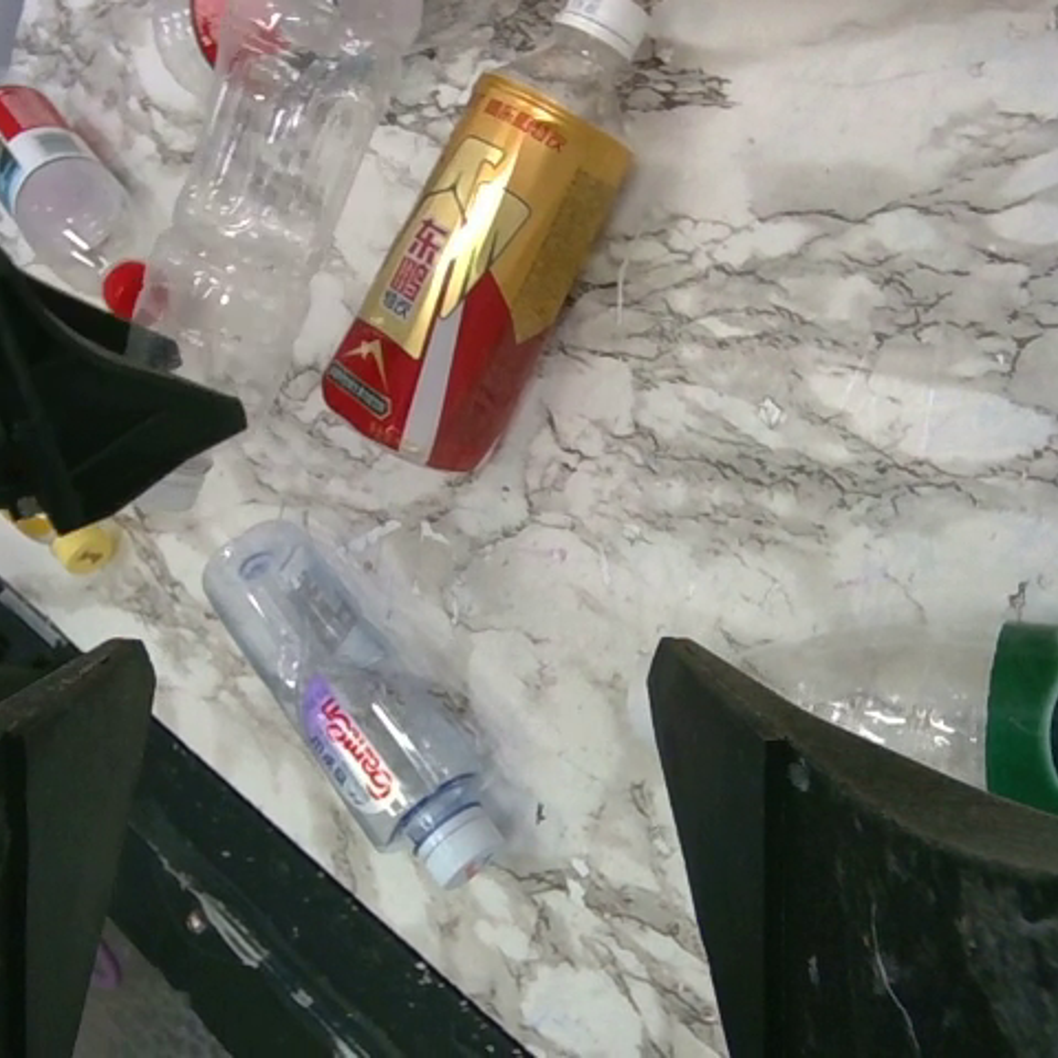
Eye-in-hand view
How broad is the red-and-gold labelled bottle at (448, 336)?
6.7 centimeters
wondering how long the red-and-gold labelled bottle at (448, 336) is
13.3 centimeters
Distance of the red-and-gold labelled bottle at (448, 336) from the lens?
35.1 centimeters
